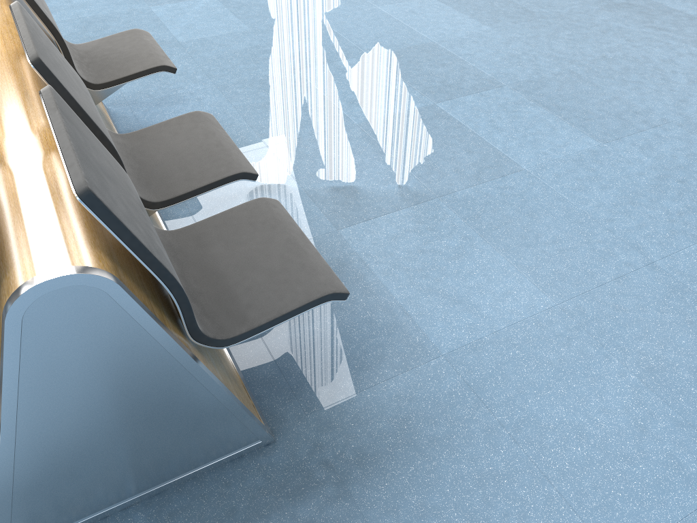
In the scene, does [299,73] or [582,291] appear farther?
[299,73]

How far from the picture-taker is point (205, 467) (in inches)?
64.1

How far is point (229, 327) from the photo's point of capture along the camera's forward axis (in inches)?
60.1

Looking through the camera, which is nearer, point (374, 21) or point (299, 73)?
point (299, 73)

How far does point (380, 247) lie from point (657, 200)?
1263mm

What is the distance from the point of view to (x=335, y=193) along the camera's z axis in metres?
2.64

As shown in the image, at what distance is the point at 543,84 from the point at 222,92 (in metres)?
1.83

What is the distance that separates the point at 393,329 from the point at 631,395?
2.50ft

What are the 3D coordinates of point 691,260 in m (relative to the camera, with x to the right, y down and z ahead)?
(1.33, 0.00, 2.33)

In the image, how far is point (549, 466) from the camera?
167 cm

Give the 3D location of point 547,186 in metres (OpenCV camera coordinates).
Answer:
(0.89, -0.33, 2.70)

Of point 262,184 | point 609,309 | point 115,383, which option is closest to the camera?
point 115,383

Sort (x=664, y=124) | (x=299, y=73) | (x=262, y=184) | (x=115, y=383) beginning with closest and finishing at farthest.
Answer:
1. (x=115, y=383)
2. (x=299, y=73)
3. (x=262, y=184)
4. (x=664, y=124)

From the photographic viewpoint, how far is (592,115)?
3.21m

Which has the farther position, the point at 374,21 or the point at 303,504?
the point at 374,21

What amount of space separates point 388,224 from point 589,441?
1.14 metres

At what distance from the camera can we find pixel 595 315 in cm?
210

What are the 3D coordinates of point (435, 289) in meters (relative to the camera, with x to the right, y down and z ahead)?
(0.32, 0.10, 2.19)

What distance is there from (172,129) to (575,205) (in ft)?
5.53

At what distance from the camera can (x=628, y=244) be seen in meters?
2.40

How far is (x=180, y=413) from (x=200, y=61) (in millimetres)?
2769

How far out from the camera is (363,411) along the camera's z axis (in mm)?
1796

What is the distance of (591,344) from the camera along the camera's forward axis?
2005 millimetres
